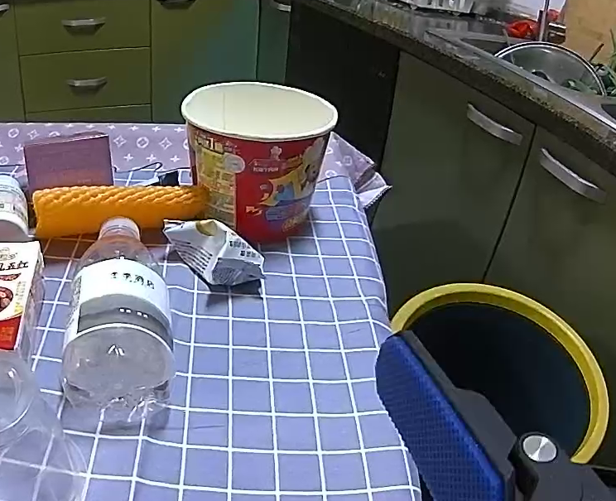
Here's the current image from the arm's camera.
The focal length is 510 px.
Input: At what distance from the camera does pixel column 128, row 320 appear in mm? No need to be exact.
Output: 264 mm.
Input: Hey, which is nearer the camera, pixel column 489, row 229 or pixel column 357, row 315?
Output: Pixel column 357, row 315.
Input: camera to pixel column 214, row 415 distance pls
In mm, please. No need to be exact.
Output: 290 mm.
Input: Estimate the distance that separates pixel column 357, row 315 and pixel column 214, row 415. In mm, please. No need to be exact.
Output: 137 mm.
